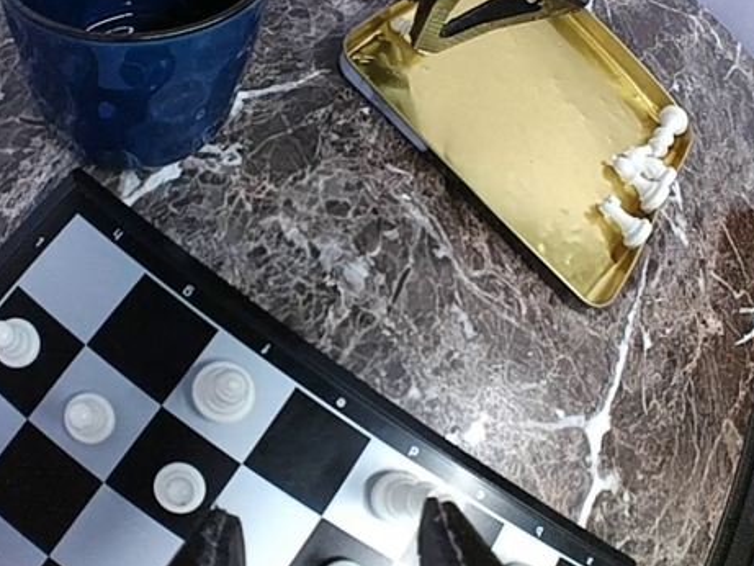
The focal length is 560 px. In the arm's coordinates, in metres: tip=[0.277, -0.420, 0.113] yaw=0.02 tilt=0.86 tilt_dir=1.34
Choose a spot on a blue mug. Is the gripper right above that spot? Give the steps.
Blue mug: pixel (134, 10)
Spot straight below the gripper: (262, 501)
Offset right in the image ≈ -0.062 m
Offset up in the image ≈ 0.192 m
Image right, in the arm's axes = (cos(yaw), sin(yaw)) = (cos(0.02), sin(0.02)) = (1.000, 0.020)
Image up, in the arm's axes = (-sin(yaw), cos(yaw)) = (-0.020, 1.000)
Move = offset right × image right + offset up × image up = -0.062 × (1.000, 0.020) + 0.192 × (-0.020, 1.000) = (-0.066, 0.191) m
New position = tip + move = (0.277, -0.420) + (-0.066, 0.191) = (0.211, -0.229) m
Distance to move = √((-0.066)² + 0.191²) = 0.202 m
Lined up (within 0.02 m)? 0.202 ≥ 0.02, so no
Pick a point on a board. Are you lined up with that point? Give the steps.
Board: pixel (138, 329)
Spot straight below the gripper: (262, 501)
Offset right in the image ≈ -0.042 m
Offset up in the image ≈ 0.055 m
Image right, in the arm's axes = (cos(yaw), sin(yaw)) = (cos(0.02), sin(0.02)) = (1.000, 0.020)
Image up, in the arm's axes = (-sin(yaw), cos(yaw)) = (-0.020, 1.000)
Move = offset right × image right + offset up × image up = -0.042 × (1.000, 0.020) + 0.055 × (-0.020, 1.000) = (-0.043, 0.054) m
New position = tip + move = (0.277, -0.420) + (-0.043, 0.054) = (0.234, -0.366) m
Distance to move = √((-0.043)² + 0.054²) = 0.069 m
Lined up (within 0.02 m)? 0.069 ≥ 0.02, so no
